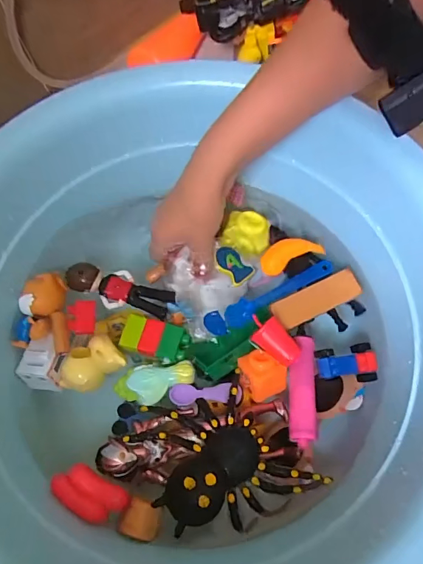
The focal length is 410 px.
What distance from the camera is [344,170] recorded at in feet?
1.284

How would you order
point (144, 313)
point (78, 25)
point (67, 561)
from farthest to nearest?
1. point (78, 25)
2. point (144, 313)
3. point (67, 561)

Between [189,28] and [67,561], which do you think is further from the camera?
[189,28]

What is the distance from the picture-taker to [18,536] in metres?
0.275

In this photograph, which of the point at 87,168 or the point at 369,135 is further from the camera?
the point at 87,168

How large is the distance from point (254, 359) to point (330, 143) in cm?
20.5

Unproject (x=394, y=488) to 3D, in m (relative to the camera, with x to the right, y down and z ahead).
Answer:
(0.131, 0.149, 0.279)

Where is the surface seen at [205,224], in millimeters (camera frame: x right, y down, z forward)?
(-6, -50, 396)

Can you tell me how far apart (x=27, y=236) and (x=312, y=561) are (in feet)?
1.212

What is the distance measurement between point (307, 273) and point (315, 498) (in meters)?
0.211

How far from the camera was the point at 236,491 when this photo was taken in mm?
346

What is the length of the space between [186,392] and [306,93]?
26.0cm

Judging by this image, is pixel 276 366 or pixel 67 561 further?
pixel 276 366

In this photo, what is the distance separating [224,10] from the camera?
1.815 ft

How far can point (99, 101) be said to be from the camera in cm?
38.4

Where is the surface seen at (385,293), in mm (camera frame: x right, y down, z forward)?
(162, 13, 385)

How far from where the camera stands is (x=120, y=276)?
425mm

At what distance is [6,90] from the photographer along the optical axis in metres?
0.537

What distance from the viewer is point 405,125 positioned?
310 millimetres

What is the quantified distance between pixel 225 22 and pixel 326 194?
11.37 inches

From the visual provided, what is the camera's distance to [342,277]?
40.8 cm

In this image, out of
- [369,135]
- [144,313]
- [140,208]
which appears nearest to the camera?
[369,135]

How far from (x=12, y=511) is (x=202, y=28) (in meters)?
0.593
